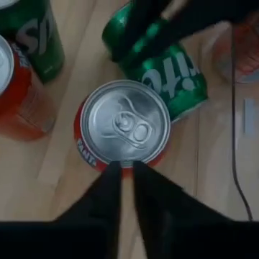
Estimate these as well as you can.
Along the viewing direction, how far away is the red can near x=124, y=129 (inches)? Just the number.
5.5
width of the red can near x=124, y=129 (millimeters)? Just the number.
58
